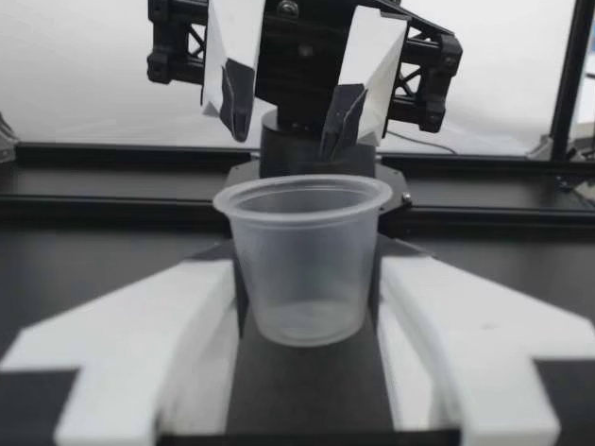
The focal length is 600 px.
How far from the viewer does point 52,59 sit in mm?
809

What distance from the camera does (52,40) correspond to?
796 mm

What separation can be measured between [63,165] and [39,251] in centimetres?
22.9

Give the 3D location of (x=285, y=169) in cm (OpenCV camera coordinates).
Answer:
(-1.1, -5.0, 56.3)

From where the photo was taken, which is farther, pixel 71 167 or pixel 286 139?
pixel 71 167

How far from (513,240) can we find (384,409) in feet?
0.889

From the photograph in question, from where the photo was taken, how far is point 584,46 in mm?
689

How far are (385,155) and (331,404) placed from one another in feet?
1.441

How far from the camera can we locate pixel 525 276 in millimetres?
515

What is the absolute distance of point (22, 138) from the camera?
2.758ft

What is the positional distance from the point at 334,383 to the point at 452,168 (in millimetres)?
429

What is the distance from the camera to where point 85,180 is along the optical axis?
0.710 metres

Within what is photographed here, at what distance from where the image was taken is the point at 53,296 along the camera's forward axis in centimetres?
48.7

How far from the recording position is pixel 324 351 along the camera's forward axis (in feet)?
1.403

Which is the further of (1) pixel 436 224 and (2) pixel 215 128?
(2) pixel 215 128

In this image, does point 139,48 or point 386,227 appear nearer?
point 386,227

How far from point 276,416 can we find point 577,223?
39.2 centimetres

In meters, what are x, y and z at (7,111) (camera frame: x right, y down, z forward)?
(-0.390, -0.151, 0.819)

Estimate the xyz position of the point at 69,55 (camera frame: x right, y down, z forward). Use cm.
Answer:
(-30.4, -22.4, 81.1)

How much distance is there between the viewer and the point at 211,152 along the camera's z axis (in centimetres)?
76.0

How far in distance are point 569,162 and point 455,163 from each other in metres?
0.144
